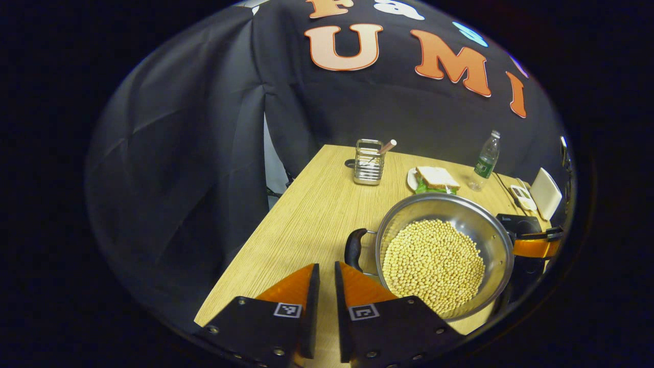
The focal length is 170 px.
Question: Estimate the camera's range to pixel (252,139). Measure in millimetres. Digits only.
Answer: 600

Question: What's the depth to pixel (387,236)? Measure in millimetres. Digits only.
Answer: 226

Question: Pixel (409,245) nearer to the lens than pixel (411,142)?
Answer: Yes

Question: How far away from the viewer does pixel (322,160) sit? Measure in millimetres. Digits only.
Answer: 510

